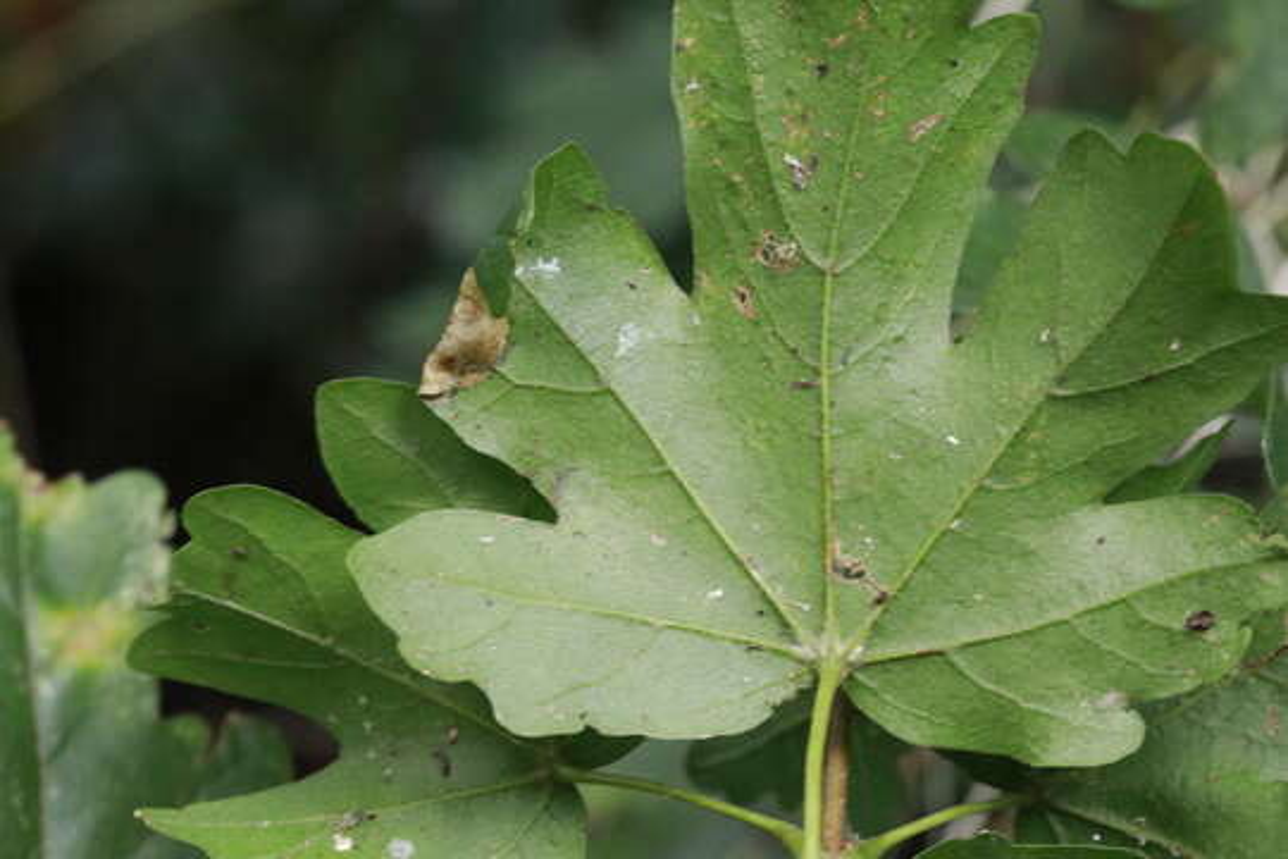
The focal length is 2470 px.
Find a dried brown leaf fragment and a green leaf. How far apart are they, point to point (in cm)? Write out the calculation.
Dried brown leaf fragment: pixel (466, 344), depth ≈ 20.9 cm
Green leaf: pixel (406, 459), depth ≈ 21.1 cm
Gap in the image plane ≈ 1.1 cm
Depth gap = 21.1 − 20.9 = 0.2 cm
Straight-line distance = √(gap in the image plane² + depth gap²) = √(1.1² + 0.2²) = 1.1 cm
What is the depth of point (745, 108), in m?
0.206
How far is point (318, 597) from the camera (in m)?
0.213
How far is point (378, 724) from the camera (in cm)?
21.6
